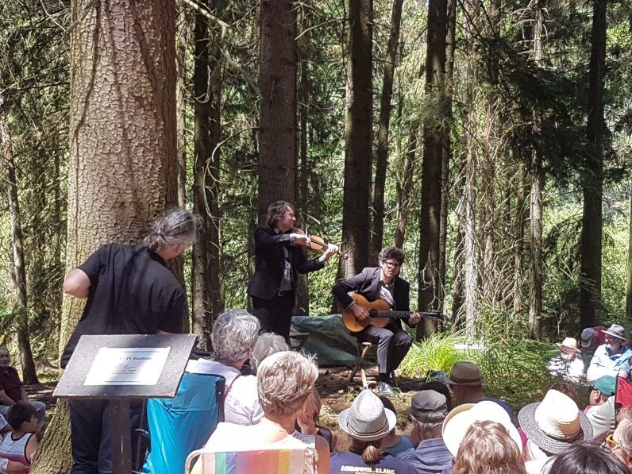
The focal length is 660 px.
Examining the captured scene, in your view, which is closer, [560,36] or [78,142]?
[78,142]

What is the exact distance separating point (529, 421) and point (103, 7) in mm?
3361

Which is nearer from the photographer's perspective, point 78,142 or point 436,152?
point 78,142

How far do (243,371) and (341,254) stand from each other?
3290 mm

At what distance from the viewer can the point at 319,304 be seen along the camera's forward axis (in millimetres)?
20592

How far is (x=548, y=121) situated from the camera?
9.96m

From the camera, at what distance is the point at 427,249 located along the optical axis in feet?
36.9

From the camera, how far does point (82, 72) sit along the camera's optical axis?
13.4ft

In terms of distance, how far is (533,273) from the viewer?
13.9 meters

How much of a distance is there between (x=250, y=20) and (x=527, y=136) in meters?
4.69

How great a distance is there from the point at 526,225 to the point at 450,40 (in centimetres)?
662

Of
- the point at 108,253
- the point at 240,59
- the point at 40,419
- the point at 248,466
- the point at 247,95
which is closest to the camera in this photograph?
the point at 248,466

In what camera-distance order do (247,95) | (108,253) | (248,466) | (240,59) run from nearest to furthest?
(248,466) → (108,253) → (240,59) → (247,95)

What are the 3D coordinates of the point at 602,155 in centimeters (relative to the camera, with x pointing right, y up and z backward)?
(465, 133, -1071)

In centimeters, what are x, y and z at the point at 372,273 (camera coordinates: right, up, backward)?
(63, -40, -730)

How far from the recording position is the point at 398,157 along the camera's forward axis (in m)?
14.8

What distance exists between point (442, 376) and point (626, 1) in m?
9.52

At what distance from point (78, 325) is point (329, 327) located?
17.3ft

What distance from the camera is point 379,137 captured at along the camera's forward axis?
44.2 feet

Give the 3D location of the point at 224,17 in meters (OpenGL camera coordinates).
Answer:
(-1.56, 3.74, -11.25)

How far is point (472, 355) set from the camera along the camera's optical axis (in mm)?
8364

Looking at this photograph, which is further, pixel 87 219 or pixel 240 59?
pixel 240 59

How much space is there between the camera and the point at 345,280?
7261 millimetres
